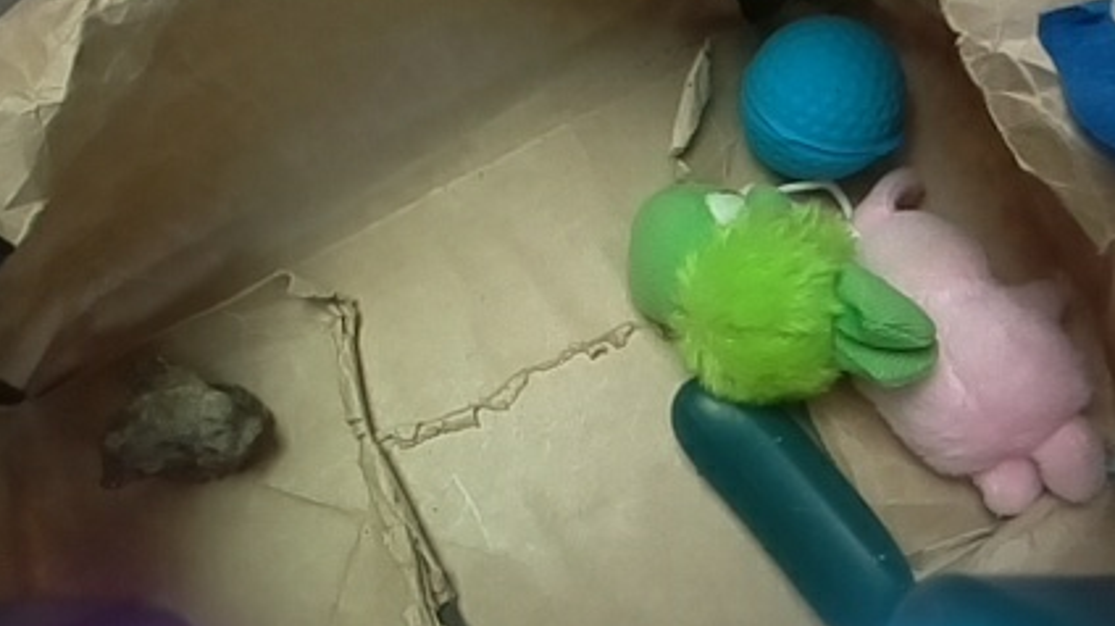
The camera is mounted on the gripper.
Operator: Calculate the distance from the green plush toy at (763, 298) to the blue ball at (821, 88). [mm]
Robot: 61
Operator: Give the depth of the green plush toy at (763, 298) relative to the camera. [mm]
Robot: 180
Operator: Can I get the width of the blue ball at (821, 88), in mm?
Robot: 38
